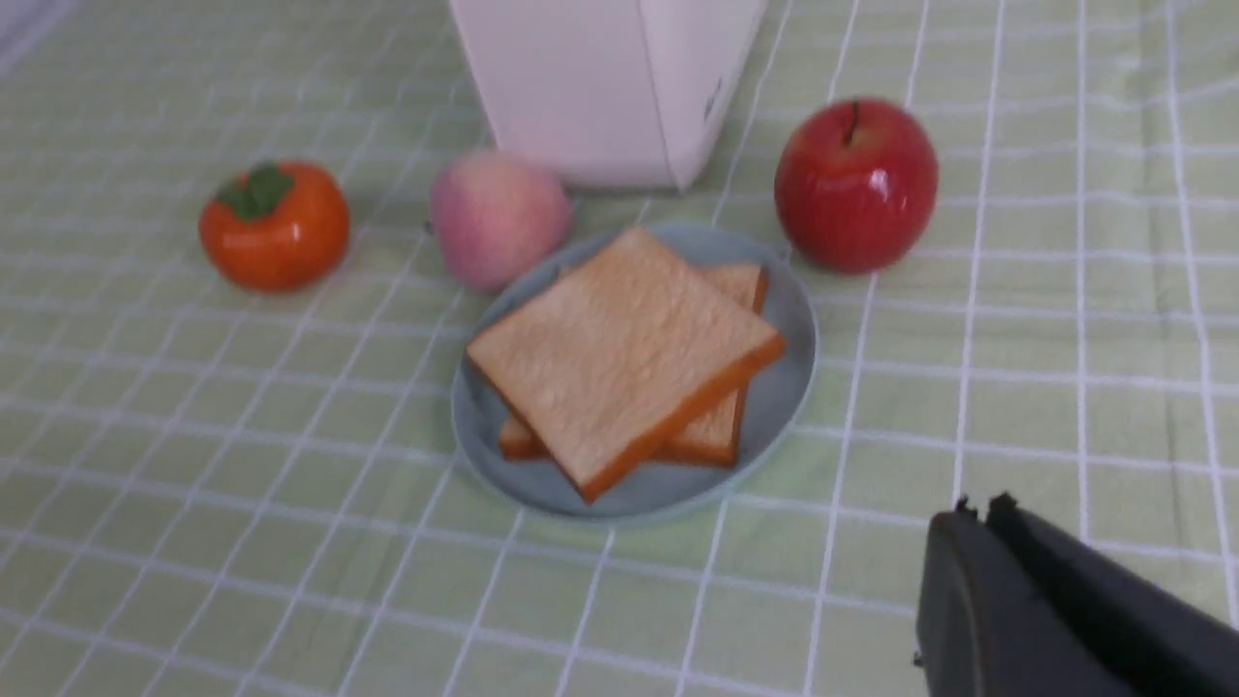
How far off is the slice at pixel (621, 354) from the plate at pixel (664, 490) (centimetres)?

6.7

